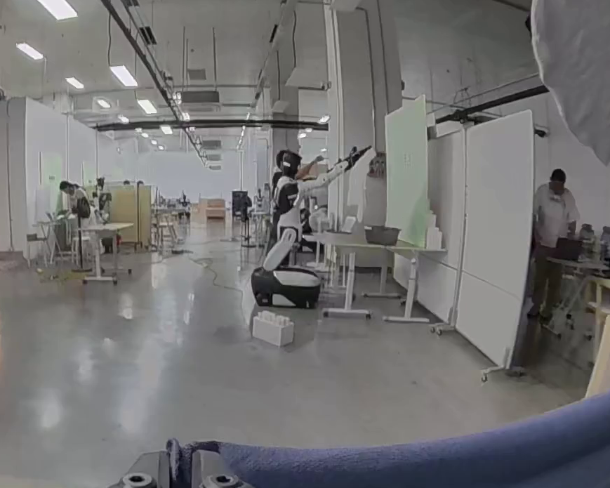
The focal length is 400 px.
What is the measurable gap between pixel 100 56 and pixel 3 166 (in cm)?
270.7

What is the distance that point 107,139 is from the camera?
662.6 cm

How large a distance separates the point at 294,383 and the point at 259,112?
20.912ft

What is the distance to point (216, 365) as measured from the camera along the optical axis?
101.16 inches

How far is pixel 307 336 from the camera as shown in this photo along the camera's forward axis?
330.2 centimetres

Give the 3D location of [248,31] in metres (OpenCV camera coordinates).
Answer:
(-0.821, -3.984, 6.853)

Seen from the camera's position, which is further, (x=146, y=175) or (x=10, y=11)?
(x=146, y=175)

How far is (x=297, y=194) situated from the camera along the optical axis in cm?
405.6

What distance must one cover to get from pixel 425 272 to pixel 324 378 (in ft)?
7.047

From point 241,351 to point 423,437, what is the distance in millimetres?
1508

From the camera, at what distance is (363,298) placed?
4.620 metres

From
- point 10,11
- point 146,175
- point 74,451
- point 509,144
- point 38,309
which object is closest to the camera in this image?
point 74,451

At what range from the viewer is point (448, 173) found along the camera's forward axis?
3.752 meters

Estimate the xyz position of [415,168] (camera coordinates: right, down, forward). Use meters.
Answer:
(1.137, -0.748, 3.979)

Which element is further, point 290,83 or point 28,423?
point 290,83

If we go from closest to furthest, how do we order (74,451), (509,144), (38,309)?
1. (74,451)
2. (509,144)
3. (38,309)

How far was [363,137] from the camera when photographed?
5.864 metres

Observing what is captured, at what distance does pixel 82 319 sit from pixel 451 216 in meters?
3.577

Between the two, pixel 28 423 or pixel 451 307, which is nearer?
pixel 28 423

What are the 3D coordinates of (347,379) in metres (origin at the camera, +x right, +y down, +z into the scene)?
(0.307, 0.858, 2.520)

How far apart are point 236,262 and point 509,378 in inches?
179.06

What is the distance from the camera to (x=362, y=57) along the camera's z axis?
5805 millimetres

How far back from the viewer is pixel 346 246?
387.4 cm
